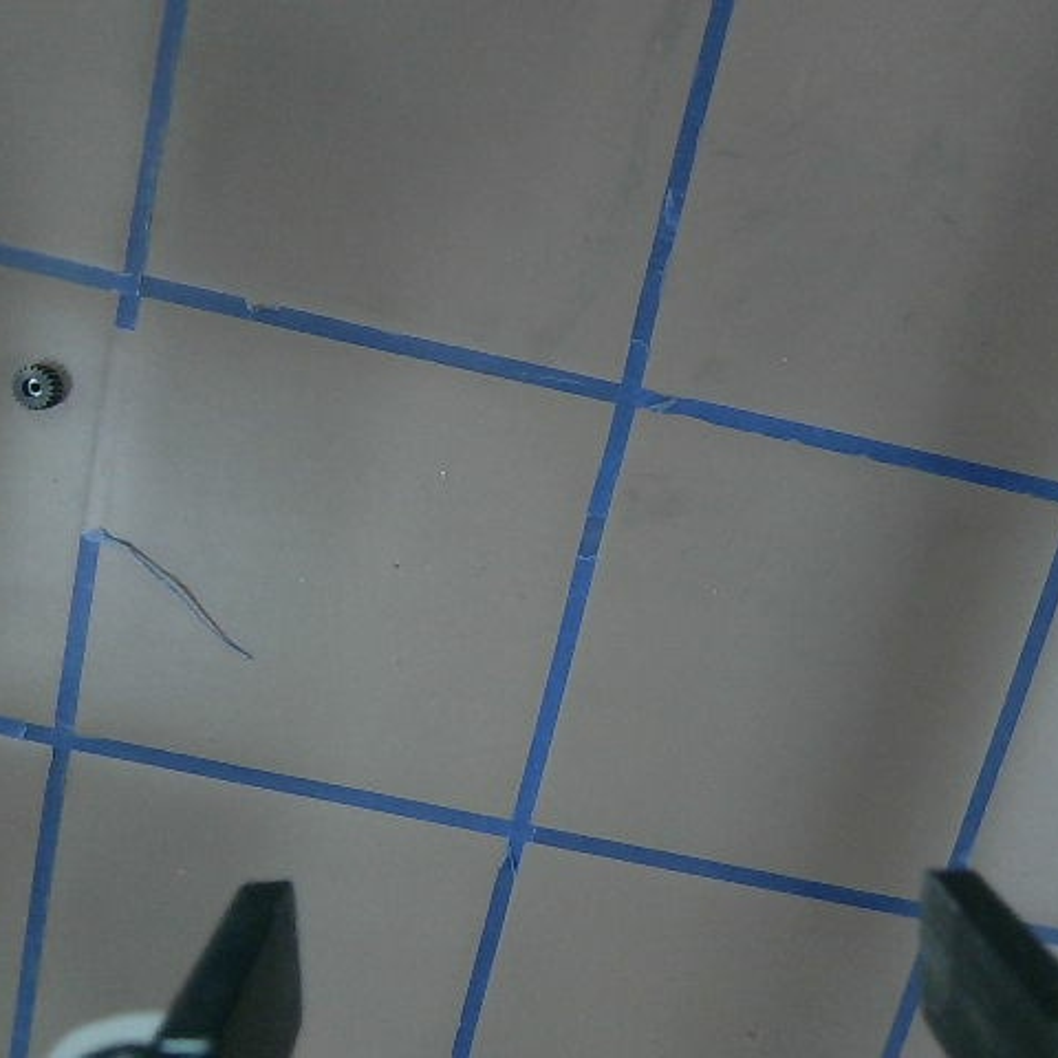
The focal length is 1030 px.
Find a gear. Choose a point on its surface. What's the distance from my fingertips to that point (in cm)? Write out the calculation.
Where the fingertips would meet: at (602, 898), depth ≈ 16.0 cm
Gear: at (40, 384), depth ≈ 49.7 cm
Forward = object depth - fingertip depth = 49.7 - 16.0 = 33.7 cm
Right of the fingertips ≈ -24.7 cm
Down from the fingertips ≈ -12.8 cm
Straight-line distance = √(forward² + right² + down²) = √(33.7² + (-24.7)² + (-12.8)²) = 43.7 cm
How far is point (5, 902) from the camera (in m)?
0.556
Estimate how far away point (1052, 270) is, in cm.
49.4
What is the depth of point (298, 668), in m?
0.531
